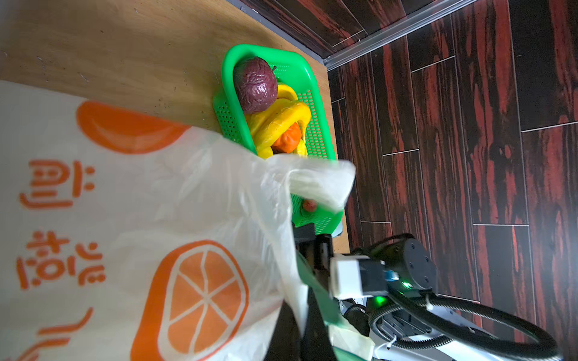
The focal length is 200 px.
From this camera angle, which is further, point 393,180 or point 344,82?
point 344,82

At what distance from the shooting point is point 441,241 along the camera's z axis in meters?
0.63

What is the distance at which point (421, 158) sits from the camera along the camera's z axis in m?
0.64

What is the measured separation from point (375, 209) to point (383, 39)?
0.53 metres

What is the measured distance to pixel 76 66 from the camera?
23.2 centimetres

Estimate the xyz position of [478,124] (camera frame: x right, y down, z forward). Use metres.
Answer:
(0.489, -0.150, 0.550)

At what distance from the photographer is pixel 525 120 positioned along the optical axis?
0.50 metres

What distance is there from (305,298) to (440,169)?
687 mm

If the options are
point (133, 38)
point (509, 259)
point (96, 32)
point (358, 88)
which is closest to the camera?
point (96, 32)

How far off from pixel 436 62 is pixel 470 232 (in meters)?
0.47

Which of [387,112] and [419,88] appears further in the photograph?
[387,112]

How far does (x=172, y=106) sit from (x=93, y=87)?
0.281 ft

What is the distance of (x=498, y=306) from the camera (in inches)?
22.59

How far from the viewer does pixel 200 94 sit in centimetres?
34.5

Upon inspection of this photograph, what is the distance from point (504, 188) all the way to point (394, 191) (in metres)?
0.27

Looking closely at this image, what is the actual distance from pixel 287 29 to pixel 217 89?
0.32 meters

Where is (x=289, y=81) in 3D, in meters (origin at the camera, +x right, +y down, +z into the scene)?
(-0.018, -0.218, 0.462)

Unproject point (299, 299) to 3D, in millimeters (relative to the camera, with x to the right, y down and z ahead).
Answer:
(1, 41, 76)

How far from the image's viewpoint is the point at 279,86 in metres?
0.41

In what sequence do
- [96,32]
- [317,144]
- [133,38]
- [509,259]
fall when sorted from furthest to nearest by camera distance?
[509,259], [317,144], [133,38], [96,32]

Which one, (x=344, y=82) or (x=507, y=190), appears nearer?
(x=507, y=190)

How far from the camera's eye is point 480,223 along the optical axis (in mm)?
573

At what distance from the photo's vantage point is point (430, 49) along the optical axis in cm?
59.3
